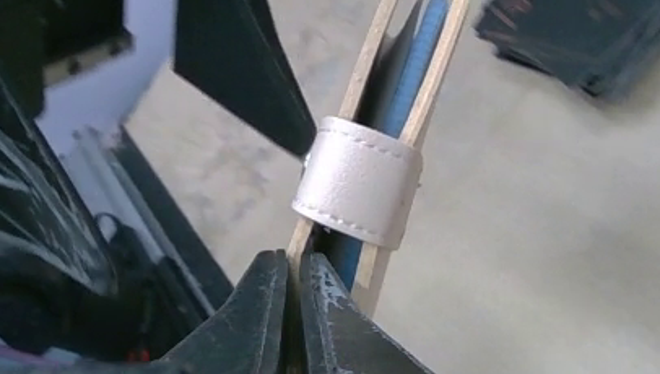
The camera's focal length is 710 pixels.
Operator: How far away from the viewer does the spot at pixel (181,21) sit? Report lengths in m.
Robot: 0.271 m
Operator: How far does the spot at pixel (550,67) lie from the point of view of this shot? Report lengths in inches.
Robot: 13.4 in
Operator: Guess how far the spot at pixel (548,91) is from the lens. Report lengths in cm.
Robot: 36.4 cm
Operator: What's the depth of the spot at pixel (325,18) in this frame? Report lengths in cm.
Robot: 52.6 cm
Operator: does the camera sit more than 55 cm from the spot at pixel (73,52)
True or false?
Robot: False
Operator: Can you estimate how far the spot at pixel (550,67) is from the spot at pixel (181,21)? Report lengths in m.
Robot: 0.177 m
